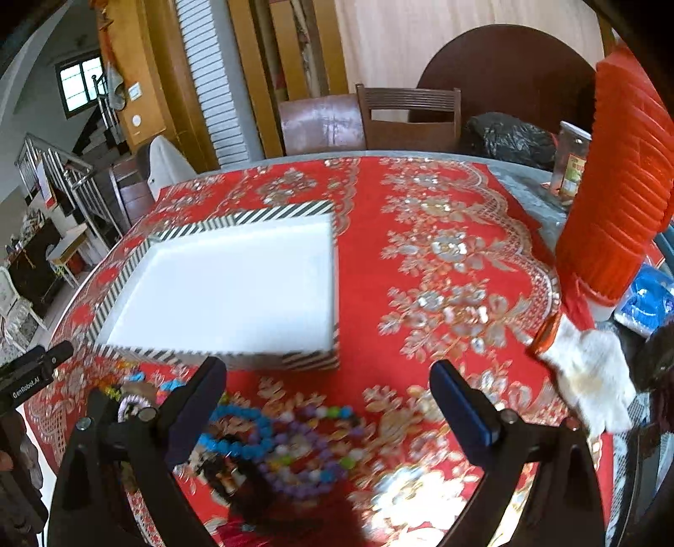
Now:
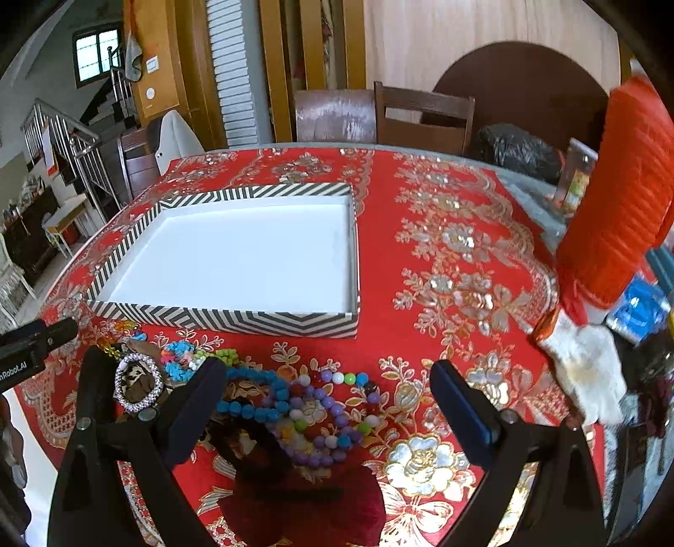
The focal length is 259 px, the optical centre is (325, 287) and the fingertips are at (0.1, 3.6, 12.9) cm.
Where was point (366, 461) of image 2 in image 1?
[351, 493]
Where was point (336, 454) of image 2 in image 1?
[321, 487]
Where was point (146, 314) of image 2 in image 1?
[140, 356]
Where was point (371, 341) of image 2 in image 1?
[356, 371]
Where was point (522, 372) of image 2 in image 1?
[521, 389]
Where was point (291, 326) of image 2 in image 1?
[274, 363]
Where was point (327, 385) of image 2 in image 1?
[311, 420]
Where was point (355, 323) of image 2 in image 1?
[335, 357]
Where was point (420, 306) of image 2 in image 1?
[407, 329]
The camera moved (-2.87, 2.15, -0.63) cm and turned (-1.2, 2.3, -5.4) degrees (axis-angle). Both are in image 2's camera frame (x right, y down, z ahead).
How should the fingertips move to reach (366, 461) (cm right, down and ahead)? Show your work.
Match in image 1: (351, 493)
Lens distortion: too large to triangulate
Estimated depth ≈ 14.8 cm
Right of the camera ≈ 2.9 cm
Down from the camera ≈ 12.1 cm
From the fingertips = (right, down, depth) - fingertips = (2.9, 12.1, 14.8) - (0.1, 3.6, 12.9) = (2.8, 8.5, 1.9) cm
If I closed now, would that point be between the fingertips? no
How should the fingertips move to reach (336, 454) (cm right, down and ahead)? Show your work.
Match in image 1: (321, 487)
Lens distortion: too large to triangulate
Estimated depth ≈ 14.8 cm
Right of the camera ≈ 0.7 cm
Down from the camera ≈ 11.3 cm
From the fingertips = (right, down, depth) - fingertips = (0.7, 11.3, 14.8) - (0.1, 3.6, 12.9) = (0.6, 7.7, 1.9) cm
If I closed now, would that point be between the fingertips? no
